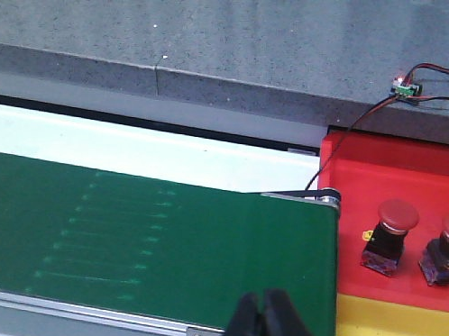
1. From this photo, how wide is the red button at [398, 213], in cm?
It measures about 3.7 cm.
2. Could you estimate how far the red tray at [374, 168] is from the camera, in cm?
58.3 cm.
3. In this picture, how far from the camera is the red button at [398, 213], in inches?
16.4 in, roughly.
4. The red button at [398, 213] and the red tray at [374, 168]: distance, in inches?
About 6.9 in, straight-line.
